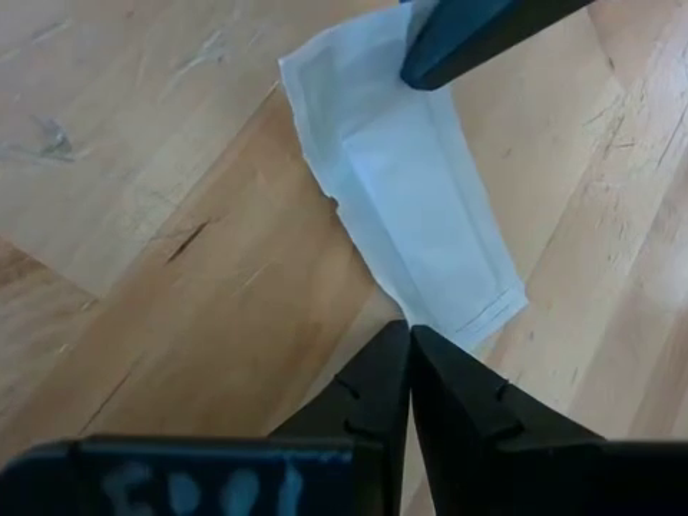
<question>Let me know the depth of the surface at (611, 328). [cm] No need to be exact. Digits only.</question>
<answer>15</answer>
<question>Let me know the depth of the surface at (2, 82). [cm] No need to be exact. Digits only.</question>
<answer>6</answer>
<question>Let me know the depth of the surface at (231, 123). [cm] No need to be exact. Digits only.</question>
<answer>8</answer>
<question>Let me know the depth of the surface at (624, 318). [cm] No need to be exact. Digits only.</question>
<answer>15</answer>
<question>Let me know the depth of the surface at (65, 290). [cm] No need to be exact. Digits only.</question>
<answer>7</answer>
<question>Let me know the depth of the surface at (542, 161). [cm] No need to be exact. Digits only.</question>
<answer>12</answer>
